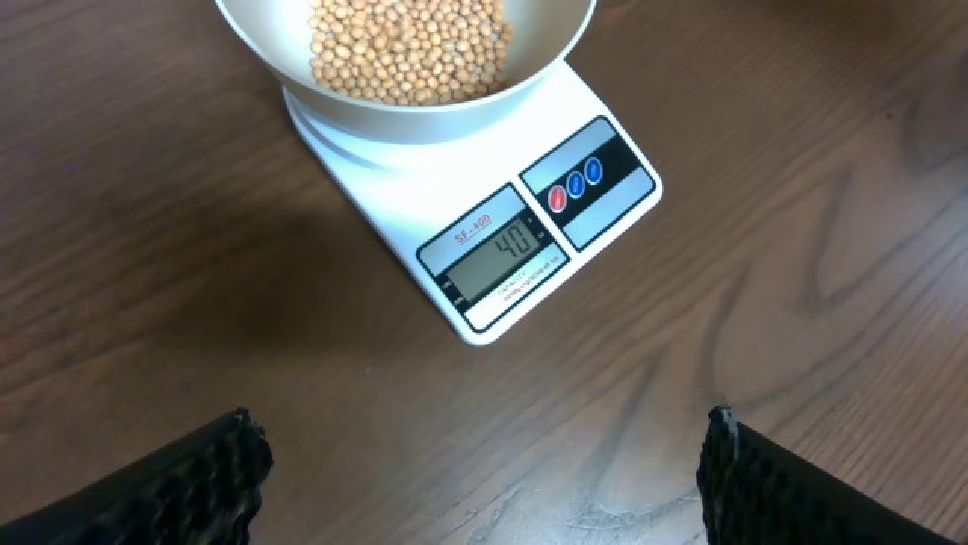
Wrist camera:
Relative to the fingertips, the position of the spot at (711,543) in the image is lower.
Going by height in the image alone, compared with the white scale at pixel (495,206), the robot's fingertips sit lower.
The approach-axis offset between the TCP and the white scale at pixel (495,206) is 19.0 cm.
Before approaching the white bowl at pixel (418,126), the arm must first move 2.9 cm left and 3.6 cm up.
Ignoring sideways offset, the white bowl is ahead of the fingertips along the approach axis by 14.2 cm.
